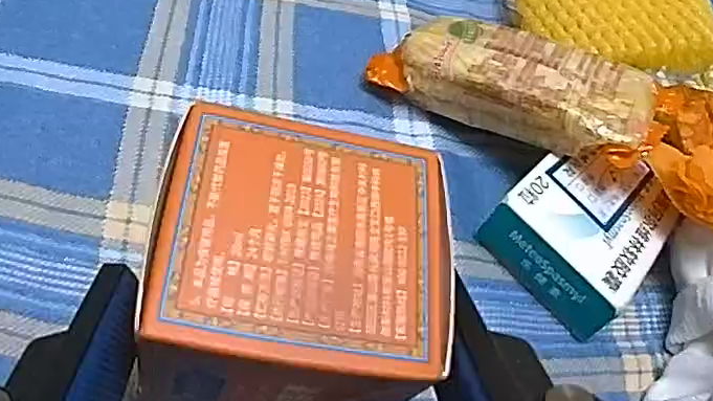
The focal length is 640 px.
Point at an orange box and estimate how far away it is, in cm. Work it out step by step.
Pixel: (296, 269)
Endpoints: (149, 248), (451, 301)
Apparent span = sqrt((451 - 149)^2 + (301 - 248)^2) = 307 px
True span: about 4.8 cm
Distance = focal length * true span / apparent span = 640 * 4.8 / 307 = 10.0 cm
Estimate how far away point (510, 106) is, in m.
0.196
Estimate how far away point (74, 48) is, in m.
0.204
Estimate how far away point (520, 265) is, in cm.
17.7
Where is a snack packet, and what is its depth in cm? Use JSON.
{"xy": [500, 80], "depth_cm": 19.7}
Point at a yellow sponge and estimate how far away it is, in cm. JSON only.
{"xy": [634, 4], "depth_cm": 22.1}
